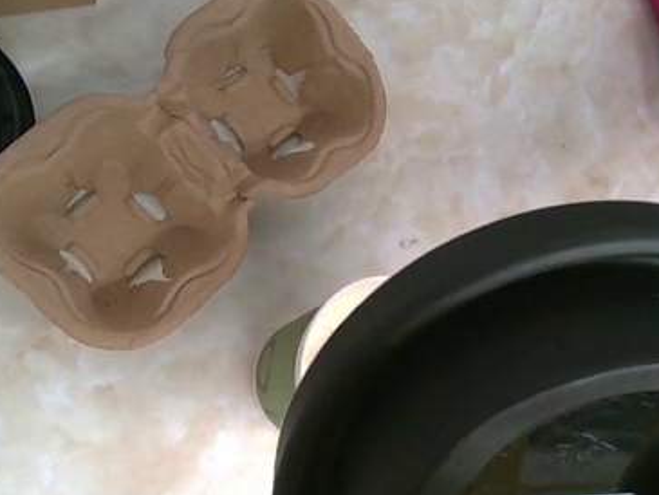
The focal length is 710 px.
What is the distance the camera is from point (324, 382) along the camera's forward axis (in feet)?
0.29

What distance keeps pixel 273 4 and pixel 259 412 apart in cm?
21.5

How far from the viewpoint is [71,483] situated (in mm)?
341

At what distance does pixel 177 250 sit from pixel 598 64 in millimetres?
346

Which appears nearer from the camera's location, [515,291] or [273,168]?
[515,291]

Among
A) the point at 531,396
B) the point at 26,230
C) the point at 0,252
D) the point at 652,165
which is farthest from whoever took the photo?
the point at 652,165

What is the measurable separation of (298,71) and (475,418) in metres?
0.36

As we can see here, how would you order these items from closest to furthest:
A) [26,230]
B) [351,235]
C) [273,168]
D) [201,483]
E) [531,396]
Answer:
[531,396], [26,230], [201,483], [273,168], [351,235]

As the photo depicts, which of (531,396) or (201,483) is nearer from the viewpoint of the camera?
(531,396)

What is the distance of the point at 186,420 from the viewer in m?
0.37

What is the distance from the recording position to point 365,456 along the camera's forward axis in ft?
0.28

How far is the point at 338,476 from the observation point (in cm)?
9.3

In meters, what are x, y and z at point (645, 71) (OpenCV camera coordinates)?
(0.245, -0.136, 0.547)

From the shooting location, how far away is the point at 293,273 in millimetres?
405

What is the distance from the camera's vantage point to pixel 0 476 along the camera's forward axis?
330 millimetres

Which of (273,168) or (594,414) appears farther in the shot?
(273,168)

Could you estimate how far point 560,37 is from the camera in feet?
1.70

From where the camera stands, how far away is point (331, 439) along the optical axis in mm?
91

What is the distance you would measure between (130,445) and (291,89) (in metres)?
0.21

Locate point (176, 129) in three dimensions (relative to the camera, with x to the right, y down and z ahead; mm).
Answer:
(-72, -55, 347)

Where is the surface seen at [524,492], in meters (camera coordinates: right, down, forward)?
(0.024, 0.030, 0.084)

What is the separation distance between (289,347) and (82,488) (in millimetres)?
124

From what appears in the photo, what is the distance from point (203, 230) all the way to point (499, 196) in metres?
0.21
